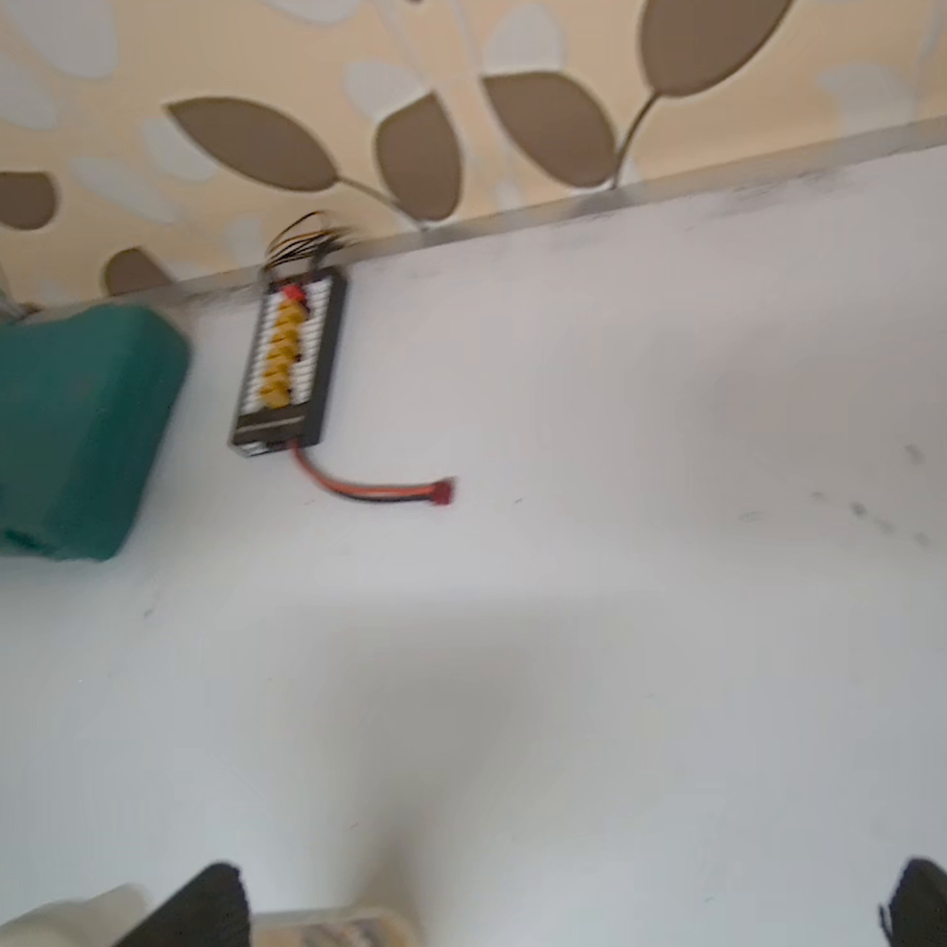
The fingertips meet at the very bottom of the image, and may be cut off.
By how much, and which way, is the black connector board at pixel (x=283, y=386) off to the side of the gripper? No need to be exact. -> 20 centimetres left.
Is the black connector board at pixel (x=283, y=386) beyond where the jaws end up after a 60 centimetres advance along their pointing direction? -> Nope.
